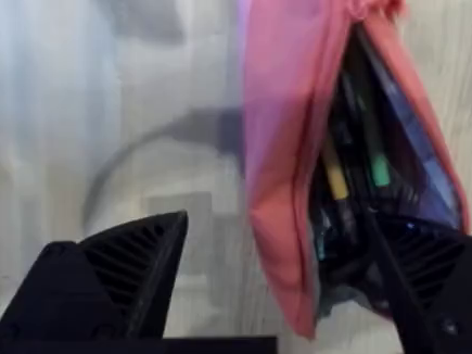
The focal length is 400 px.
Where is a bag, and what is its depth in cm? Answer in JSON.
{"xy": [326, 55], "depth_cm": 17.2}
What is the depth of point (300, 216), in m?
0.202
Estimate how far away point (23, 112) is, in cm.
26.6
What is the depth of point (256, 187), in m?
0.206
